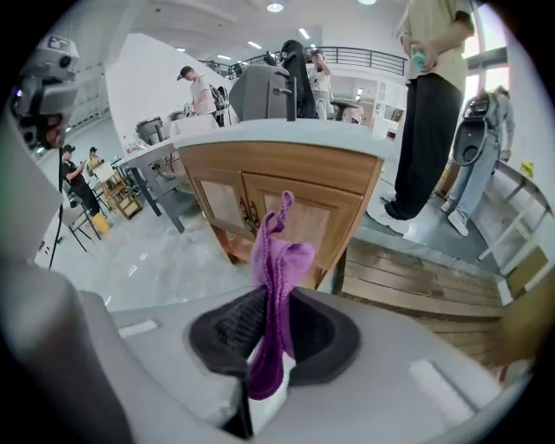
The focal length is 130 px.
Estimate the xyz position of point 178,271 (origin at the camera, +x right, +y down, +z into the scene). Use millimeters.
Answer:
(-774, 404, 838)

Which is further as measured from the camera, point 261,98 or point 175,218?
point 175,218

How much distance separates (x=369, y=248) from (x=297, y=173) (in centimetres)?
75.6

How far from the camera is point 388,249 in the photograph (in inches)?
27.56

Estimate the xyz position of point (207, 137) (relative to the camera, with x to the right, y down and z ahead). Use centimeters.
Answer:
(-19.3, -22.8, 30.2)

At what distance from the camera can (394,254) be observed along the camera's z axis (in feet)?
2.200

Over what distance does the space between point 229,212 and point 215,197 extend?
7.7 cm

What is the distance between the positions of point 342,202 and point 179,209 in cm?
137.1

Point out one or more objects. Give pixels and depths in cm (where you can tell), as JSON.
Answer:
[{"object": "dark mezzanine railing", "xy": [365, 57]}, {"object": "sink cabinet", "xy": [325, 205], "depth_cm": 28.7}, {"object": "purple cloth", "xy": [280, 256]}]

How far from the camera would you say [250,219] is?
447 millimetres

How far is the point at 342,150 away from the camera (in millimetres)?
201

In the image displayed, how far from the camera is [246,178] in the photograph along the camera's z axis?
1.103 ft

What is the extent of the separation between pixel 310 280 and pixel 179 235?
1239 millimetres

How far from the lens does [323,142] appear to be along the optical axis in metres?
0.207

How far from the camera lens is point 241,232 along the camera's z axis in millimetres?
540

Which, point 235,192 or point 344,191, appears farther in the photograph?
point 235,192

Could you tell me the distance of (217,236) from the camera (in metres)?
0.694

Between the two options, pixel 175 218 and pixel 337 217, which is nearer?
pixel 337 217
